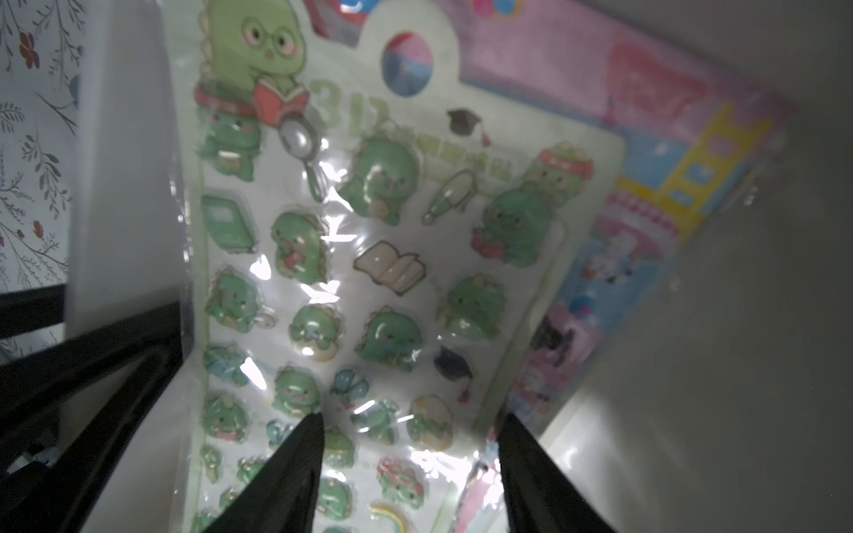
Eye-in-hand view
In this camera frame, is the pink sticker sheet at 646,152 above or below where the gripper is pointing, i.e. should it move up or down?
Up.
What 3D move, in the hand's own frame, puts the fingertips on the green dinosaur sticker sheet at 392,257? Measure in inches.
0.2in left, 2.2in up, 0.2in forward.
need to line up on the white storage box at 123,184, how much each way
Measure in inches.
3.0in left, 2.8in up.
how much further forward from fingertips to the pink sticker sheet at 646,152
Measure in inches.
0.3in.
Where is the pink sticker sheet at 646,152 left-right relative to the gripper fingers, and how far? Measure in inches.
2.0in right.
How far must I push the gripper forward so the fingertips line up with the white storage box at 123,184? Measure in inches.
0.6in.
